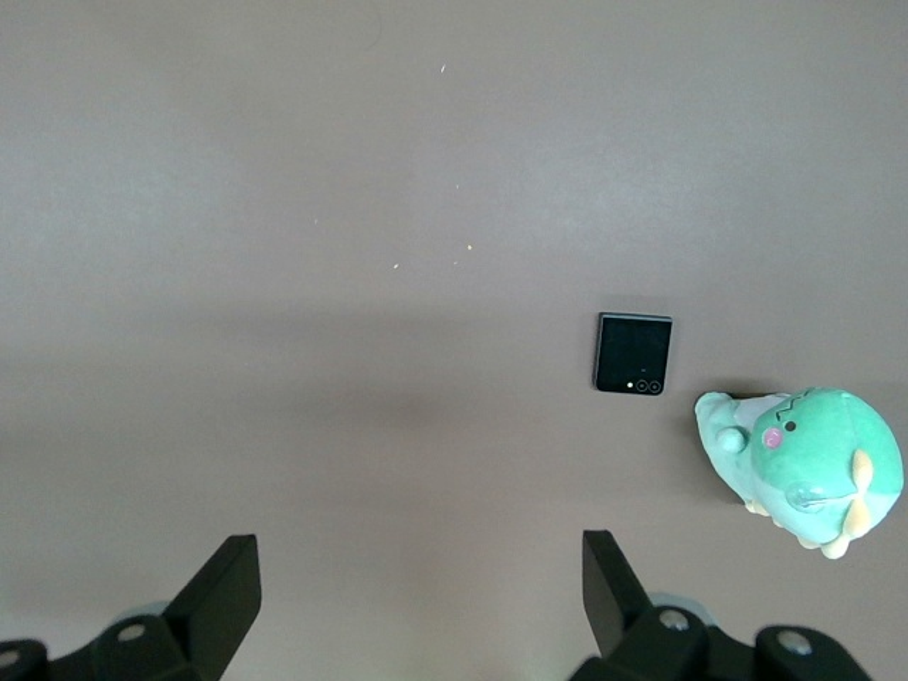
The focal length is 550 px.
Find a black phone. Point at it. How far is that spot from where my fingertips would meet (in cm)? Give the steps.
Where the fingertips would meet: pixel (421, 542), depth ≈ 16.4 cm
Black phone: pixel (632, 358), depth ≈ 57.5 cm
Forward = object depth − fingertip depth = 57.5 − 16.4 = 41.1 cm
Right of the fingertips ≈ 19.4 cm
Down from the fingertips ≈ -4.4 cm
Total distance = √(forward² + right² + down²) = √(41.1² + 19.4² + (-4.4)²) = 45.7 cm
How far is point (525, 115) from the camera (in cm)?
55.2
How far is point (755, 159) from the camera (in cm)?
53.9
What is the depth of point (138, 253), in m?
0.611
